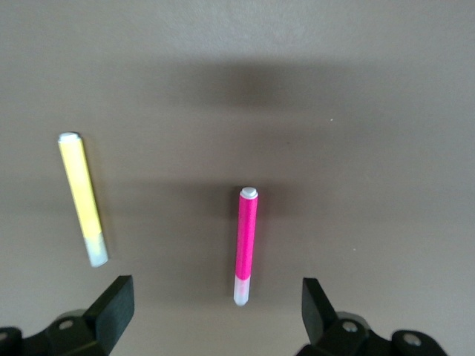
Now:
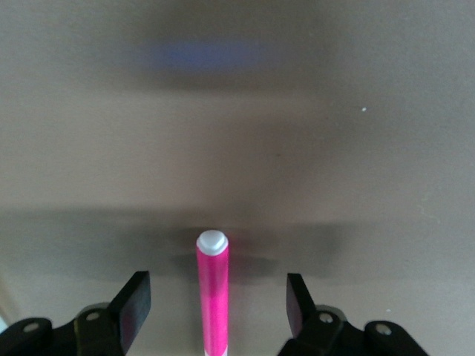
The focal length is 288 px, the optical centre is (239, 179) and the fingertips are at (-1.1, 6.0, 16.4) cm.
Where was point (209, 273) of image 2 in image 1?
[246, 212]
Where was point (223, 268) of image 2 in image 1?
[254, 209]
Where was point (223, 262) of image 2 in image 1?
[254, 205]
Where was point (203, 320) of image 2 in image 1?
[238, 248]
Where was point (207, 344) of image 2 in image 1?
[238, 268]
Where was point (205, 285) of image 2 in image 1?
[242, 220]
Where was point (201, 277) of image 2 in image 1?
[240, 215]
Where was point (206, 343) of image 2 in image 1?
[238, 267]
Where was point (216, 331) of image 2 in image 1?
[246, 256]
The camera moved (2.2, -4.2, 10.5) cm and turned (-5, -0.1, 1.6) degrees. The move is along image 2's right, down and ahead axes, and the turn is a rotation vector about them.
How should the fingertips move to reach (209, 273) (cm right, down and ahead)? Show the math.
Same point in image 1: (246, 212)
Lens distortion: small
With the camera's turn undone = (246, 212) rotated by (5, 0.1, -1.6) degrees = (247, 187)
Parallax in y = 187 - 273 = -86 px
Pixels from centre = 187 - 179 = 8 px
Depth = (focal length * move down - pixels from centre * move ahead) / parallax = (288 * (-4.2) - 8 * 10.5) / (-86) = (-1209.6 - 84) / (-86) = -1293.6 / (-86) = 15.0 cm
Right of the camera = (x - centre x) * depth / focal length = (209 - 239) * 15.0 / 288 = -1.6 cm
Down from the camera = (y - centre y) * depth / focal length = (273 - 179) * 15.0 / 288 = 4.9 cm
From the fingertips = (right, down, depth) - fingertips = (-1.6, 4.9, 15.0) - (-1.1, 6.0, 16.4) = (-0.5, -1.1, -1.4) cm
Between the fingers? maybe
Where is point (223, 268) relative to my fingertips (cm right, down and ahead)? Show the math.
Same point in image 1: (254, 209)
Lens distortion: small
With the camera's turn undone = (254, 209) rotated by (5, 0.1, -1.6) degrees = (255, 183)
Parallax in y = 183 - 268 = -85 px
Pixels from centre = 183 - 179 = 4 px
Depth = (focal length * move down - pixels from centre * move ahead) / parallax = (288 * (-4.2) - 4 * 10.5) / (-85) = (-1209.6 - 42) / (-85) = -1251.6 / (-85) = 14.7 cm
Right of the camera = (x - centre x) * depth / focal length = (223 - 239) * 14.7 / 288 = -0.8 cm
Down from the camera = (y - centre y) * depth / focal length = (268 - 179) * 14.7 / 288 = 4.5 cm
From the fingertips = (right, down, depth) - fingertips = (-0.8, 4.5, 14.7) - (-1.1, 6.0, 16.4) = (0.3, -1.5, -1.7) cm
Between the fingers? maybe
